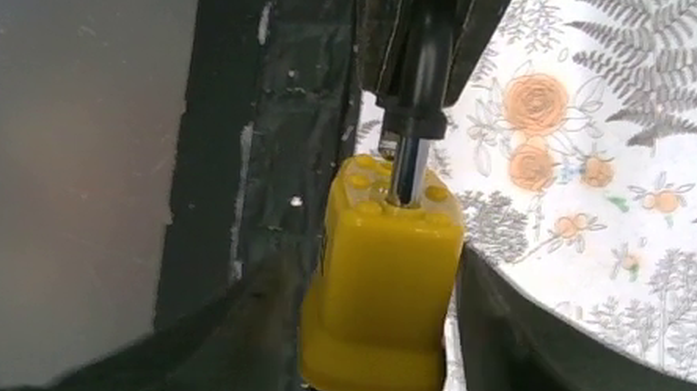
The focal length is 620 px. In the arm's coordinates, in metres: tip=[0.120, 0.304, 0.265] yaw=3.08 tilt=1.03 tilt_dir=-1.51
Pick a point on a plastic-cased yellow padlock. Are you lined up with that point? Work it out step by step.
Plastic-cased yellow padlock: pixel (383, 285)
Going straight down, the gripper lands at: (373, 262)
Gap right in the picture ~ 0.010 m
Gap up in the picture ~ -0.004 m
Picture right, in the arm's axes = (cos(yaw), sin(yaw)) = (cos(3.08), sin(3.08)) = (-0.998, 0.062)
Picture up, in the arm's axes = (-sin(yaw), cos(yaw)) = (-0.062, -0.998)
Move = gap right * picture right + gap up * picture up = 0.010 * (-0.998, 0.062) + (-0.004) * (-0.062, -0.998) = (-0.010, 0.005) m
Goal = tip + move = (0.120, 0.304) + (-0.010, 0.005) = (0.110, 0.309) m
Length of the move = sqrt((-0.010)**2 + 0.005**2) = 0.011 m
Lined up (within 0.02 m)? 0.011 < 0.02, so yes
